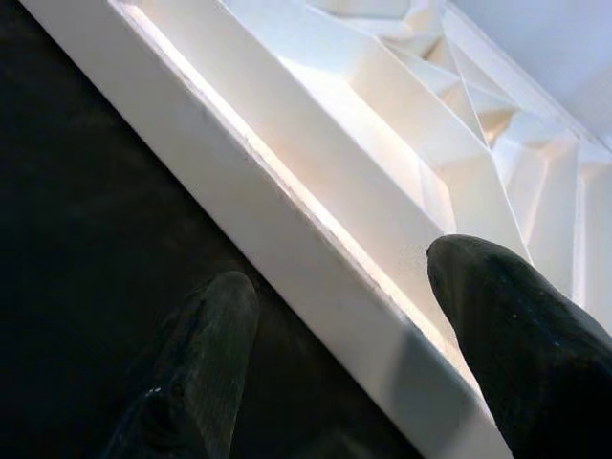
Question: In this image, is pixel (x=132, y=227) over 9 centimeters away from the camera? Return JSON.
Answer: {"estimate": true}

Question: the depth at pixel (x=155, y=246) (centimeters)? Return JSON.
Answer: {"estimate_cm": 13.9}

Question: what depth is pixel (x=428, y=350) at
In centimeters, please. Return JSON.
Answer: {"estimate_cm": 11.5}

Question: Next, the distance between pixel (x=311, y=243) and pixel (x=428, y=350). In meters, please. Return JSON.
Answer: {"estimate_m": 0.048}

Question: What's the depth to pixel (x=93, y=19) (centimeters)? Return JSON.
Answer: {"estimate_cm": 14.4}

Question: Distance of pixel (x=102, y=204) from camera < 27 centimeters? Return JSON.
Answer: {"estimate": true}

